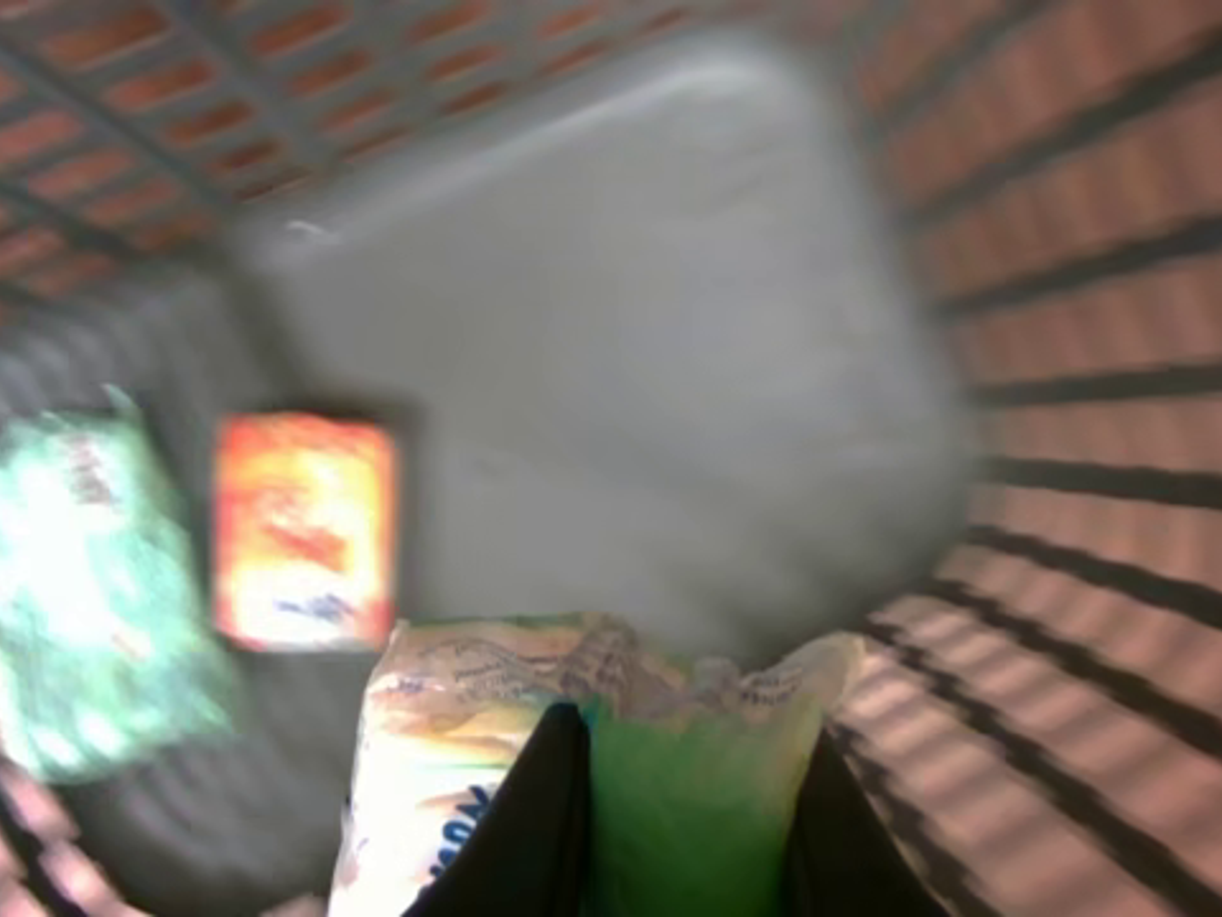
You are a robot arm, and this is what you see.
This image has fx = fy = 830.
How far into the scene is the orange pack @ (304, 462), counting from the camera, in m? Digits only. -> 0.277
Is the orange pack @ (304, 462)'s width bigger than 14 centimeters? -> no
